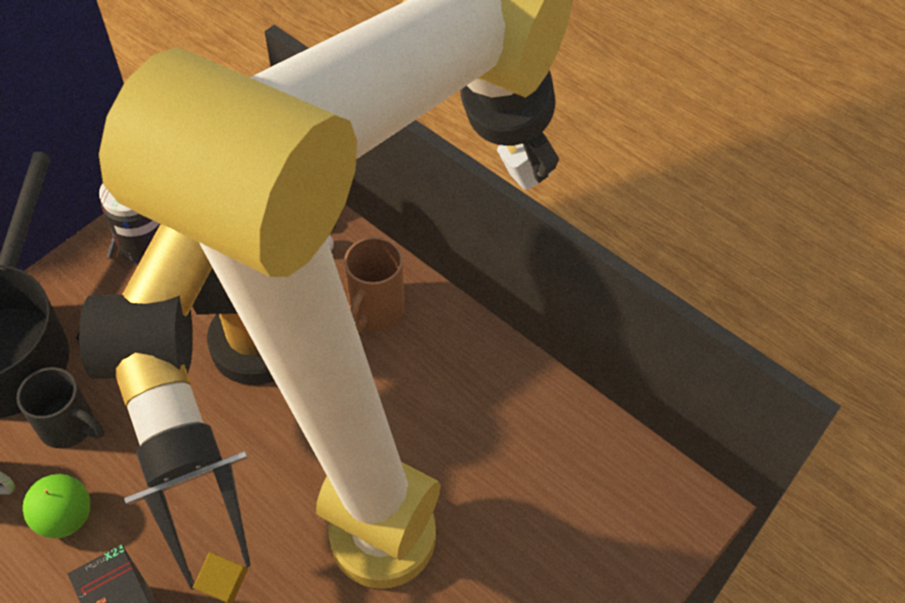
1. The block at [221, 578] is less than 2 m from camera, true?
Yes.
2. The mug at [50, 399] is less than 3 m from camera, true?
Yes.
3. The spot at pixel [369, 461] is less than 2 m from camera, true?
Yes.
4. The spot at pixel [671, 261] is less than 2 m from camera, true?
No.
